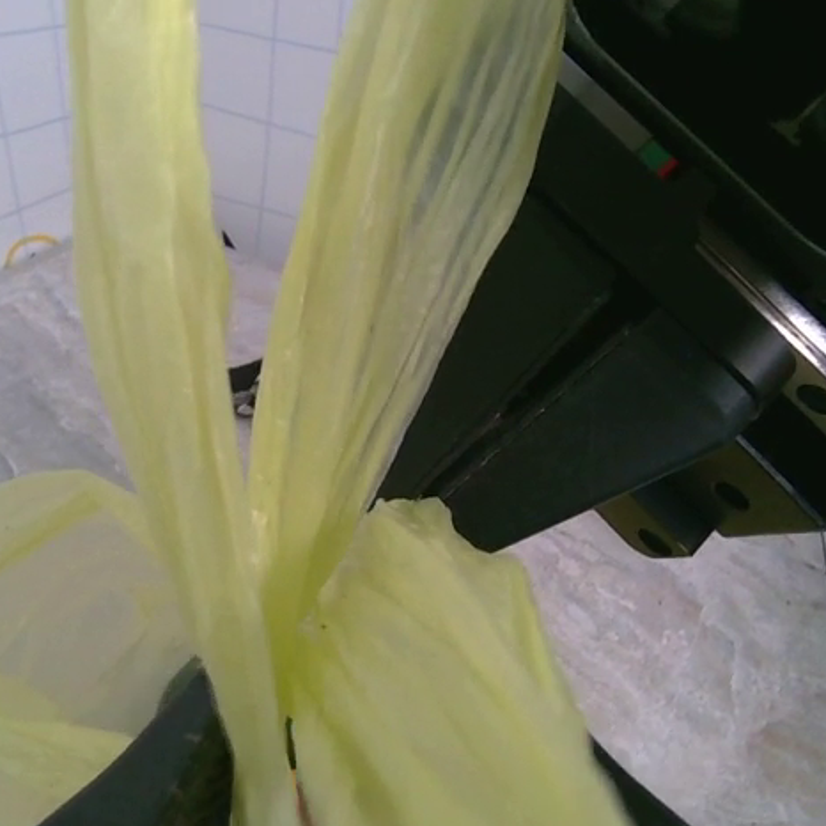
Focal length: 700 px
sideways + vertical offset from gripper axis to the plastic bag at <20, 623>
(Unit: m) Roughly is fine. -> Go 0.17 meters left and 0.17 meters down.
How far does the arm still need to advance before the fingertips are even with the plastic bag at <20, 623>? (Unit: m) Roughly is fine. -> Close to 0.19 meters.
